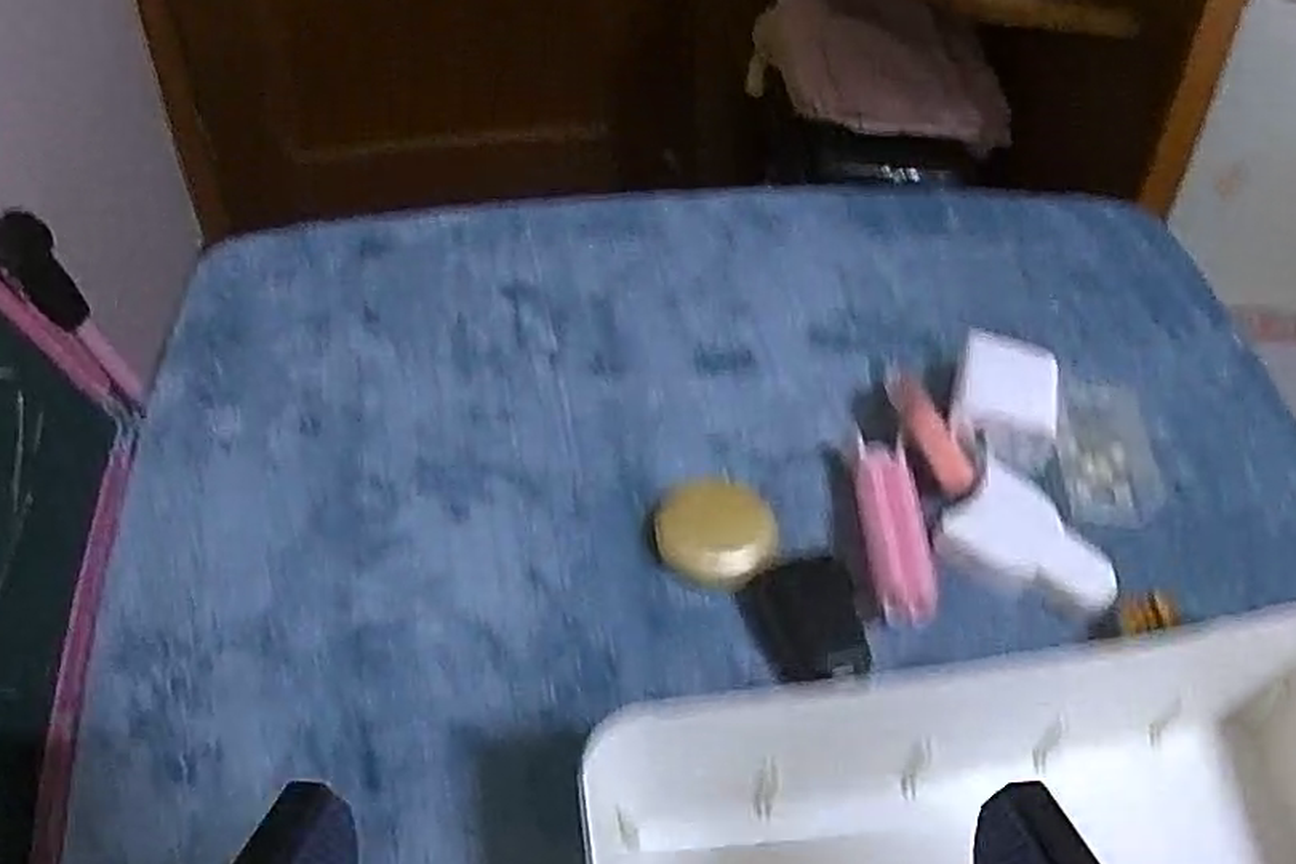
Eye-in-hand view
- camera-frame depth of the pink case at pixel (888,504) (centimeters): 42.3
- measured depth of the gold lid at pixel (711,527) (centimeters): 42.4
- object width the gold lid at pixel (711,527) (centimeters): 5.3
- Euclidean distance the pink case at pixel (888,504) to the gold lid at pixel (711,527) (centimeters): 7.9
